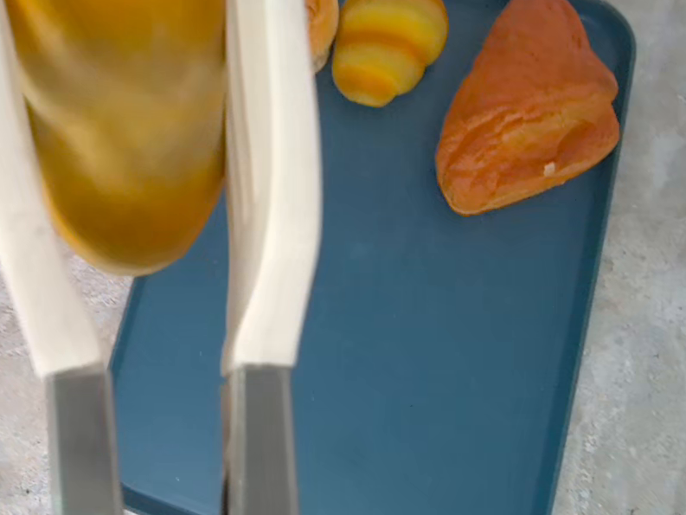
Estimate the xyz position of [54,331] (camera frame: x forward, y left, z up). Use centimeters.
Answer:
(6.2, 3.3, -0.8)

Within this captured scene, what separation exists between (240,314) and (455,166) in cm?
32.9

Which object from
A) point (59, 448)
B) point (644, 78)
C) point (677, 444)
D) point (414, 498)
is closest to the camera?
point (59, 448)

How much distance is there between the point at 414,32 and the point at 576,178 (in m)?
0.135

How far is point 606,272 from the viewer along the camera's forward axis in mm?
421

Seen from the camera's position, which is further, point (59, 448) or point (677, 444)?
point (677, 444)

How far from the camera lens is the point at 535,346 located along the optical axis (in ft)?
1.303

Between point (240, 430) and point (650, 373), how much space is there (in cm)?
39.2

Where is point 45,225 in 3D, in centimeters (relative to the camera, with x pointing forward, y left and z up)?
(6.3, 3.5, 0.4)

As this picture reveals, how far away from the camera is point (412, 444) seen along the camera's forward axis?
372 millimetres

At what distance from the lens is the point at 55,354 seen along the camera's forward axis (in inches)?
2.42

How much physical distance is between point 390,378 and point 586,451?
0.118m

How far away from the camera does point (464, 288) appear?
0.399 metres

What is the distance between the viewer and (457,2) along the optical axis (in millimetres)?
448

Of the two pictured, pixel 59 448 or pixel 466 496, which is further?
pixel 466 496

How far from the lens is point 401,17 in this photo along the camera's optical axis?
38.7 centimetres

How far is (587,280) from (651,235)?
56 millimetres

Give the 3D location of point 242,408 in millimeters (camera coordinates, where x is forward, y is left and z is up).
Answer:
(68, 12, -17)

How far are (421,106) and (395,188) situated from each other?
5.6 cm

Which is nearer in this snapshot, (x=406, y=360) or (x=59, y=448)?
(x=59, y=448)

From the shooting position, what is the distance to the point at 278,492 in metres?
0.068

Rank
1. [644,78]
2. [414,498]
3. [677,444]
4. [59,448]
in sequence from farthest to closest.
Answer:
[644,78]
[677,444]
[414,498]
[59,448]

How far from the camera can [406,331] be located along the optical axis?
0.387 metres
